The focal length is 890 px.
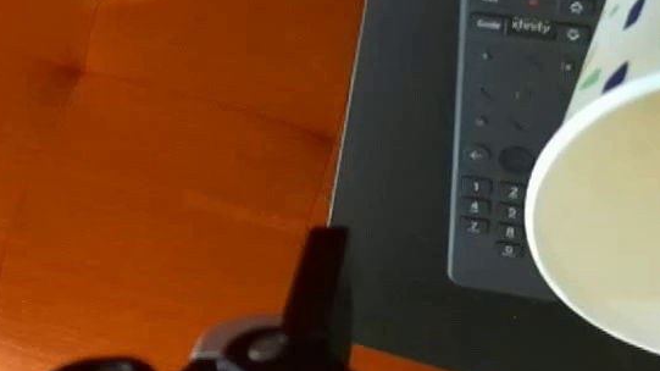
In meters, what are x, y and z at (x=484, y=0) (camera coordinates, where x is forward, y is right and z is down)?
(0.260, 0.046, -0.055)

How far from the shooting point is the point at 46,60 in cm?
66.8

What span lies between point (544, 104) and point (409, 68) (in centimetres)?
5.8

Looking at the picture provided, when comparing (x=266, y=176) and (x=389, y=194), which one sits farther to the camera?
(x=266, y=176)

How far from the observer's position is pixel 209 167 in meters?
0.63

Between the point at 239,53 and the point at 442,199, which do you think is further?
the point at 239,53

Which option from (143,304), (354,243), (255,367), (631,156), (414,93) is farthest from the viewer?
(143,304)

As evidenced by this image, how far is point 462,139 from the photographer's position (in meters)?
0.29

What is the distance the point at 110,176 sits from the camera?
63.7 cm

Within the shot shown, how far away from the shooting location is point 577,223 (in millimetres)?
199

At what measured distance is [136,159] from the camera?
0.64m

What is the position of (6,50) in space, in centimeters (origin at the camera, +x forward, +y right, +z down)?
(67.4, -23.2, -9.8)

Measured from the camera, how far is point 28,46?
67.3cm

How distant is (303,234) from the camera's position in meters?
0.61

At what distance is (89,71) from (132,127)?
0.06 meters

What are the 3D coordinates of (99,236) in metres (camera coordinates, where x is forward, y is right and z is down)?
(0.627, -0.154, 0.034)

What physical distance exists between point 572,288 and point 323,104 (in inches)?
17.67

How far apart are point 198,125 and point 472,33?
397 mm

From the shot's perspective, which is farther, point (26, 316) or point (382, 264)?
point (26, 316)

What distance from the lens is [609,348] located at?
15.23 inches

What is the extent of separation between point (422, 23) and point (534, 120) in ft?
0.17

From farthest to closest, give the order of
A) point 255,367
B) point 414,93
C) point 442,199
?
point 442,199 > point 414,93 > point 255,367

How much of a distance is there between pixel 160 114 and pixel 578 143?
0.50 metres
